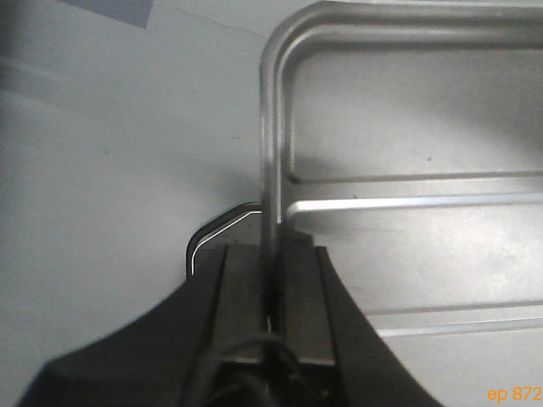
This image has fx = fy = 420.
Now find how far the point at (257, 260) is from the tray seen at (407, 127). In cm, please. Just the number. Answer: 7.0
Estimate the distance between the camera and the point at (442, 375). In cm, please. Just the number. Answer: 16.3
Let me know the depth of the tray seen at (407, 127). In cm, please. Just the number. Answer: 14.1
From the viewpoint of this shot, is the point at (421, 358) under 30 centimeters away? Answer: Yes.
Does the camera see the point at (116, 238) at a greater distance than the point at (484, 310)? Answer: Yes.
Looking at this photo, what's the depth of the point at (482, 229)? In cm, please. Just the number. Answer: 14.6
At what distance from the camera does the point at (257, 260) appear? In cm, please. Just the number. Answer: 11.0
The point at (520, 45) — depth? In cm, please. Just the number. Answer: 14.3
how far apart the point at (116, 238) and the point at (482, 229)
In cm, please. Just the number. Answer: 86.2
